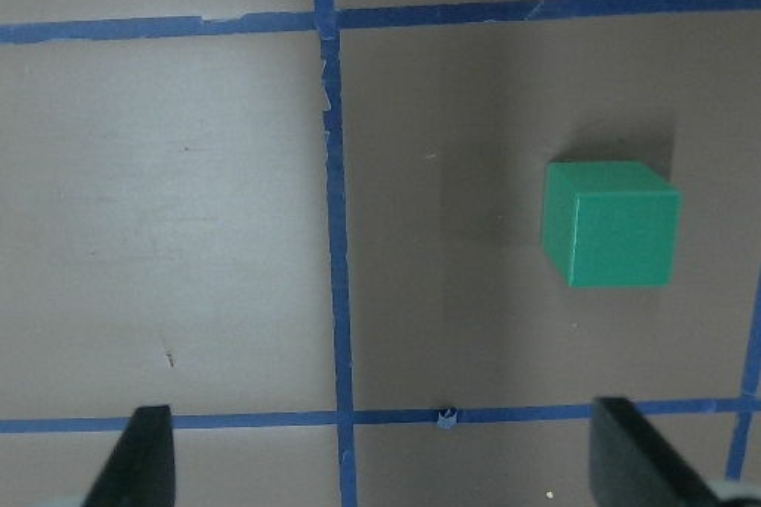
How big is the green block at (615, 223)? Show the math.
Actual span ~ 6.3 cm
Edge pixels: (544, 223), (677, 223)
Span in the image = 677 - 544 = 133 px
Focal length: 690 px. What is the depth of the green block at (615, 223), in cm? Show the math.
Distance = focal length * actual span / span in the image = 690 * 6.3 / 133 = 32.7 cm
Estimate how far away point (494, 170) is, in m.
0.37
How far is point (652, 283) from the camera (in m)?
0.33
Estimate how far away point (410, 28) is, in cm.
34.5
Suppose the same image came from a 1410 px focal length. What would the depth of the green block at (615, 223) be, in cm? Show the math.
Distance = focal length * actual span / span in the image = 1410 * 6.3 / 133 = 66.8 cm
